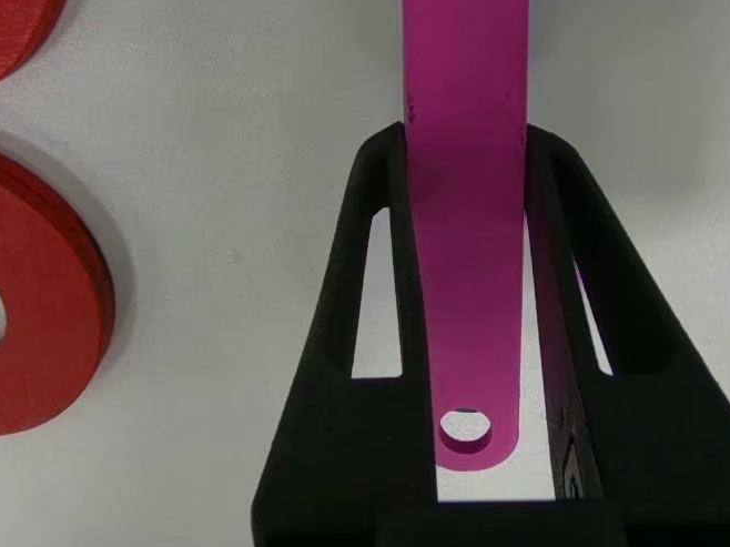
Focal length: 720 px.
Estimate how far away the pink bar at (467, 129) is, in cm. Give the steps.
Physical span ≈ 1.9 cm
Opposite edges: (405, 129), (526, 129)
Span in the image = 526 - 405 = 121 px
Distance from the camera = focal length * physical span / span in the image = 720 * 1.9 / 121 = 11.3 cm
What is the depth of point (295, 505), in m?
0.067
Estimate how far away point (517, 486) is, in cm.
17.6
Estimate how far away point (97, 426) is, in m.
0.170
